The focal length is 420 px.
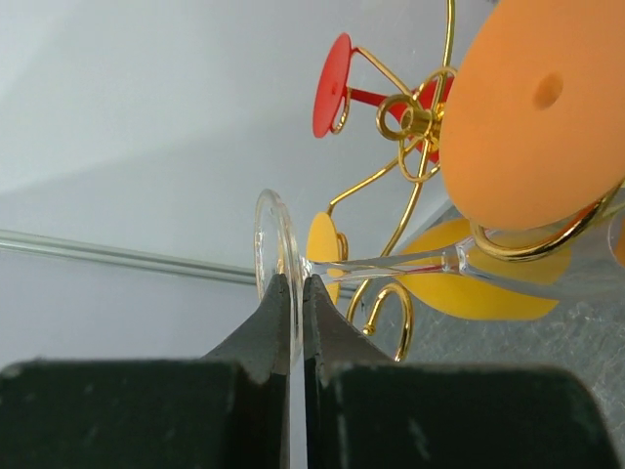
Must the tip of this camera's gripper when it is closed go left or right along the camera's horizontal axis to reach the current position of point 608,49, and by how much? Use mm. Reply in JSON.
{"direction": "right", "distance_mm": 68}

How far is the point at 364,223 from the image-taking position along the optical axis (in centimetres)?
81.1

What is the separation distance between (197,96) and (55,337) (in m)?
0.534

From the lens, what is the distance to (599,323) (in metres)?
0.438

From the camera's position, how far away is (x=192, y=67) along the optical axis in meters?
0.522

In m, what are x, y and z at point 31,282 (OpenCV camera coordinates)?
(-0.540, 0.093, 0.793)

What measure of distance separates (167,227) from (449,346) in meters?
0.550

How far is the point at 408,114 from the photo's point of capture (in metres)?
0.204

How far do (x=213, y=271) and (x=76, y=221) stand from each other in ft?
0.941

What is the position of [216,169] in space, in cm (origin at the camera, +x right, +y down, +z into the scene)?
(-15.5, -10.5, 67.7)

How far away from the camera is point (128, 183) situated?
27.53 inches

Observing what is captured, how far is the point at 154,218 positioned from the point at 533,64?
0.762 meters

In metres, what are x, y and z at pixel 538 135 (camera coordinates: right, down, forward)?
(0.056, -0.025, 0.105)

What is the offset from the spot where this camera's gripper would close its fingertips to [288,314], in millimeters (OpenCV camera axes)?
(-1, 3, -44)

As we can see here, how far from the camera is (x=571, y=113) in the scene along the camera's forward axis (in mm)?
98

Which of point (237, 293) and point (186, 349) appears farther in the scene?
point (237, 293)

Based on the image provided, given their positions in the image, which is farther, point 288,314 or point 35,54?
point 35,54

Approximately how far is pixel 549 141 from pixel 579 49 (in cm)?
2.1

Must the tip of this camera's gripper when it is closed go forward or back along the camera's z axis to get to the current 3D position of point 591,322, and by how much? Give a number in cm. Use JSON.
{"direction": "forward", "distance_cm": 29.6}

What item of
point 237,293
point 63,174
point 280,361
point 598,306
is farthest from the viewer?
point 237,293

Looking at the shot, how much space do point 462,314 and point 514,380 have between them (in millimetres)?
285

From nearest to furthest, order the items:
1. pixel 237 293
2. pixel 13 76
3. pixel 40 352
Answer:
pixel 13 76
pixel 40 352
pixel 237 293

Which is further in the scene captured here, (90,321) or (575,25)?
(90,321)

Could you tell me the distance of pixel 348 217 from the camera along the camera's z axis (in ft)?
2.605

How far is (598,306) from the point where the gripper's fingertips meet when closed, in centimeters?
42.5

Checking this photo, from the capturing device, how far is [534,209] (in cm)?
10.3

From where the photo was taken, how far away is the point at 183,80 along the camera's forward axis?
53.6 cm
